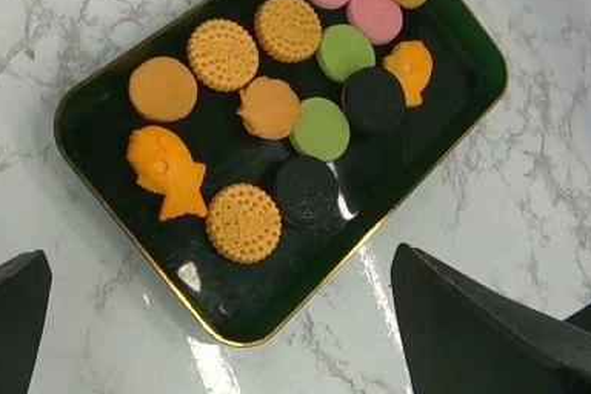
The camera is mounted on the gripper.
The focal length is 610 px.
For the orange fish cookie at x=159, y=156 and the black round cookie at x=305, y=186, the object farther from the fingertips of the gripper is the black round cookie.
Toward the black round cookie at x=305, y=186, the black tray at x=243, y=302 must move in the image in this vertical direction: up.
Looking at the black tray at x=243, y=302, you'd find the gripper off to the left in this shot.
